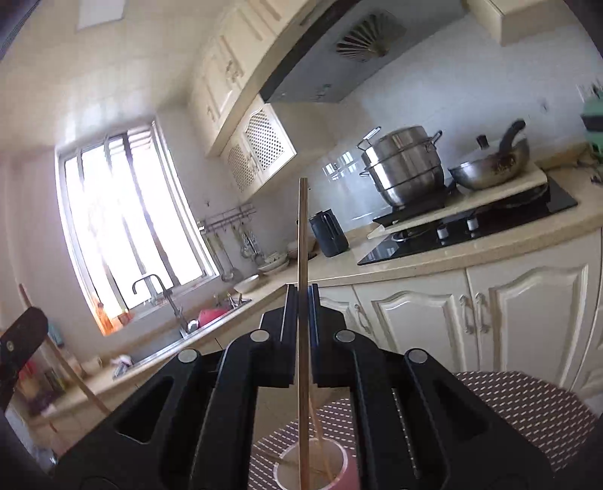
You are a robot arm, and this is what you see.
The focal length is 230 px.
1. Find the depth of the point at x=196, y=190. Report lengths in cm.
153.4
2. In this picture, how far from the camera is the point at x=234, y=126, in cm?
135.9
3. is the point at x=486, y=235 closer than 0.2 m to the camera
no
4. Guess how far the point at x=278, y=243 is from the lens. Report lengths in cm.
178.0
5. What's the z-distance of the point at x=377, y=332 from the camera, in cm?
79.7
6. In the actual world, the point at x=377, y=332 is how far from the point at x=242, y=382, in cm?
87.2
